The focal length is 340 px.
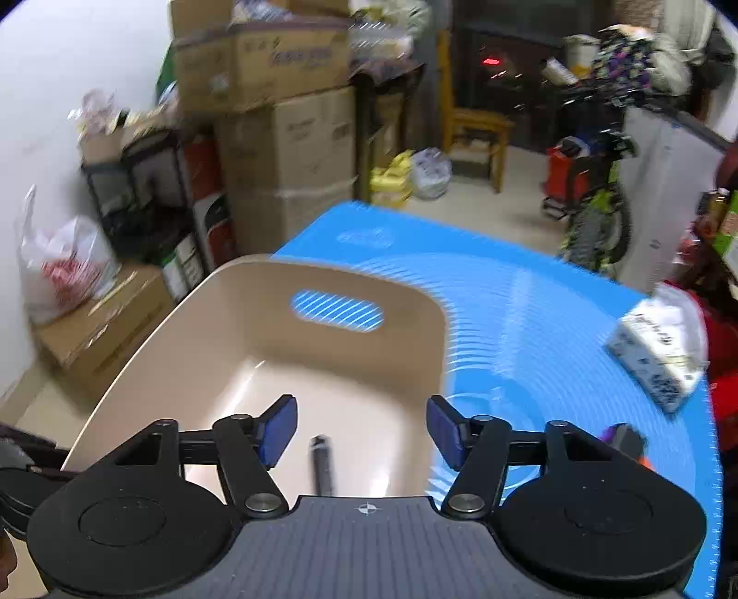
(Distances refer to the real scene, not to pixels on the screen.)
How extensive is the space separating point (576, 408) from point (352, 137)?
42.52 inches

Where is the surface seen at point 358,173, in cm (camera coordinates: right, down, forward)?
(-4.1, -56.6, 121.2)

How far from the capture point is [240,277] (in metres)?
0.29

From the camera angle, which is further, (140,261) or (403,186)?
(403,186)

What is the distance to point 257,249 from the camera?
1.09 metres

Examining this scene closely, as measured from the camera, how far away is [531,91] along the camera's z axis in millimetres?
2177

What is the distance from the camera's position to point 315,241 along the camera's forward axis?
20.65 inches

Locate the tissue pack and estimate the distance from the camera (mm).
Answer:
(659, 354), 294 mm

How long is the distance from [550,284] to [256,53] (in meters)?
0.78

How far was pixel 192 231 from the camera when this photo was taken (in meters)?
0.98

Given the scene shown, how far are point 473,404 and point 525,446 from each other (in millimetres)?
249

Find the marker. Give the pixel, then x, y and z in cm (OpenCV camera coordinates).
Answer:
[322,465], at (-3.9, 11.7, 26.5)

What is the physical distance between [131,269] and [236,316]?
838 mm

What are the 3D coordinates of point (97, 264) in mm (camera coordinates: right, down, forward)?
(-796, -172, 767)

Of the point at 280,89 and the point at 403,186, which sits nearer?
the point at 280,89

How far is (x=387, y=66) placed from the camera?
3.262 ft

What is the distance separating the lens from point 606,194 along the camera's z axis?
0.74 meters

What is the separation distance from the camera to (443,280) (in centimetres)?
45.8
